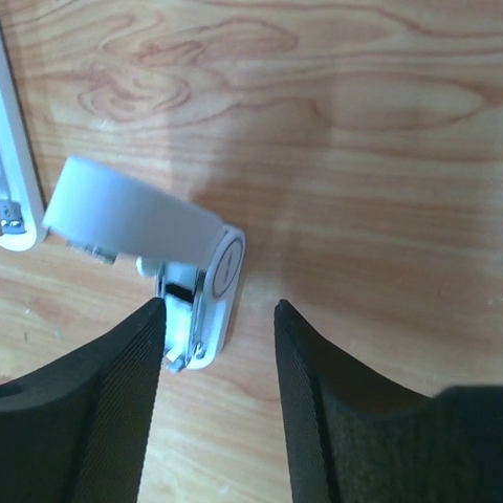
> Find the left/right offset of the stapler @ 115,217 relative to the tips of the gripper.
left 0.7 inches
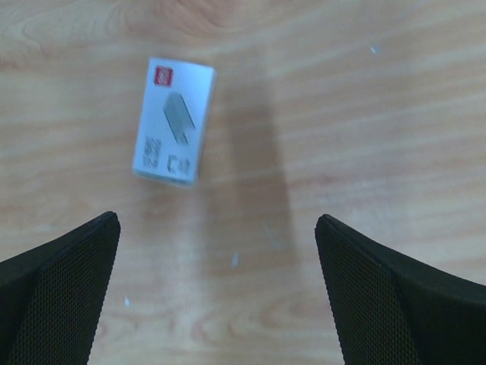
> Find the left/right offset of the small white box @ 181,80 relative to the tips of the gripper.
left 0.7 inches
